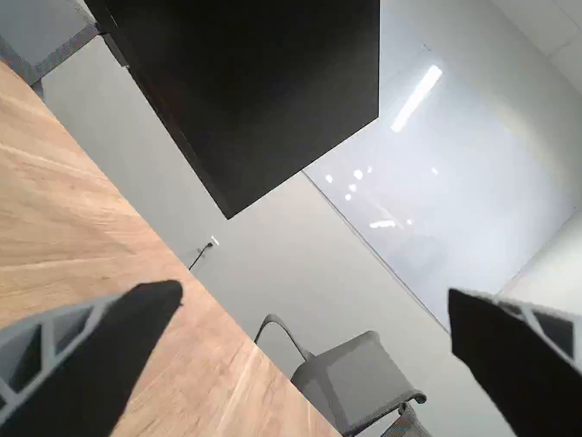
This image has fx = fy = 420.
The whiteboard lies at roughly 2.667 m from the camera.
